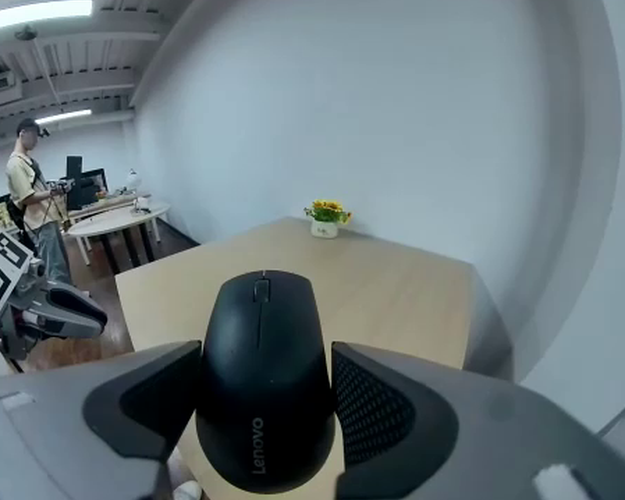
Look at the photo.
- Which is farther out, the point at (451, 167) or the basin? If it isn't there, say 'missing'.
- missing
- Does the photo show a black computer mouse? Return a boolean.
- true
